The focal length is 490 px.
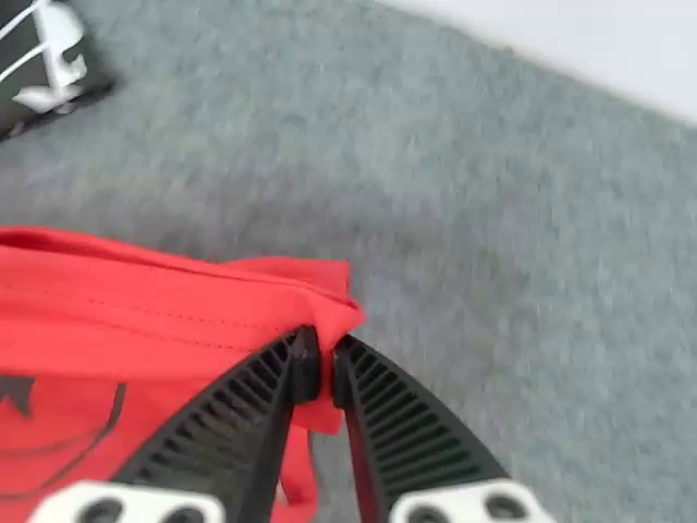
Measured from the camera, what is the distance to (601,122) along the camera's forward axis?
31.9 centimetres

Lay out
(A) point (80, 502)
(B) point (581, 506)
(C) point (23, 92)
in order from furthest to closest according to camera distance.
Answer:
(B) point (581, 506) > (C) point (23, 92) > (A) point (80, 502)

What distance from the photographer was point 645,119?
328mm

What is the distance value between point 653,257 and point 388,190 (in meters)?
0.18

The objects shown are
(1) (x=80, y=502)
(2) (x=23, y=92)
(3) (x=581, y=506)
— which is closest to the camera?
(1) (x=80, y=502)

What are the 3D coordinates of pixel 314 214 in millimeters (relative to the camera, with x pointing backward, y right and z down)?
(-270, -24, -27)

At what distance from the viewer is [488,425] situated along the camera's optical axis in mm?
278

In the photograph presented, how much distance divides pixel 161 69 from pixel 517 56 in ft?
0.69

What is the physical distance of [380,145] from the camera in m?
0.28

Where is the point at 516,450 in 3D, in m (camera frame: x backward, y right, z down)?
(-0.280, 0.090, 0.107)

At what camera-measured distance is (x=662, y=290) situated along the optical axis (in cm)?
31.4

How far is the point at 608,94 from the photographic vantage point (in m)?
0.32

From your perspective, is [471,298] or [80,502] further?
[471,298]

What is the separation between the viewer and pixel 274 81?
0.27 meters

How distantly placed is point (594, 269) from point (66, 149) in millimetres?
304

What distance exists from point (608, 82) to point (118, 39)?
0.970 feet

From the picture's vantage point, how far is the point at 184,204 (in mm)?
256

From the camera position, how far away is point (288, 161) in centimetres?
27.1

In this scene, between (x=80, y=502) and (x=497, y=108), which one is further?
(x=497, y=108)

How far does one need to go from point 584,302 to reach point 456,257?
0.283 ft

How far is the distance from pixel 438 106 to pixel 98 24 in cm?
19.0

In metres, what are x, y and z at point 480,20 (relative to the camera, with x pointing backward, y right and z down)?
(-0.304, 0.076, -0.149)
